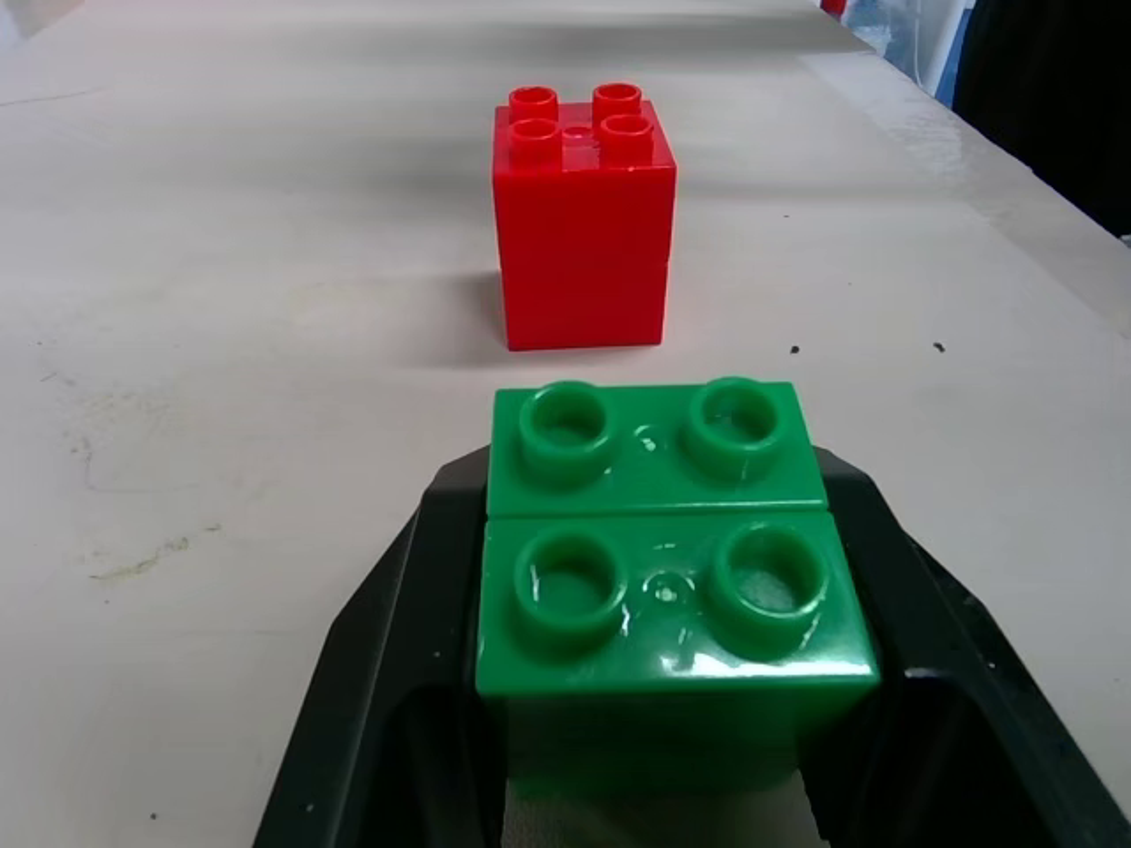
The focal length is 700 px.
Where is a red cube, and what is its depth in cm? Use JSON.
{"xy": [584, 221], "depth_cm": 11.9}
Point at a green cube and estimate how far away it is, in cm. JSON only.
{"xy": [667, 583], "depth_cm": 6.4}
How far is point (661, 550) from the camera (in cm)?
6.5
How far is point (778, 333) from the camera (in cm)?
14.2
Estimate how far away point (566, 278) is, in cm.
12.7
